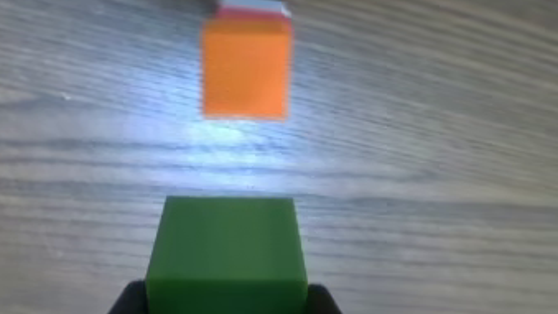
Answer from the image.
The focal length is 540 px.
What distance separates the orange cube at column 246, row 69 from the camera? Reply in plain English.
The estimated depth of the orange cube at column 246, row 69 from the camera is 15.6 centimetres.
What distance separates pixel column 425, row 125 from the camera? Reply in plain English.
The estimated depth of pixel column 425, row 125 from the camera is 25.0 centimetres.
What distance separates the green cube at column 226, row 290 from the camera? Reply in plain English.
The estimated depth of the green cube at column 226, row 290 from the camera is 8.6 centimetres.
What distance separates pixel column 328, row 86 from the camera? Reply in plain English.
The estimated depth of pixel column 328, row 86 from the camera is 24.0 centimetres.
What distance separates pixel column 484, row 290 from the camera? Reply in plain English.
The estimated depth of pixel column 484, row 290 from the camera is 28.8 centimetres.
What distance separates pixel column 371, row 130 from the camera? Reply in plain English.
The estimated depth of pixel column 371, row 130 from the camera is 24.9 centimetres.
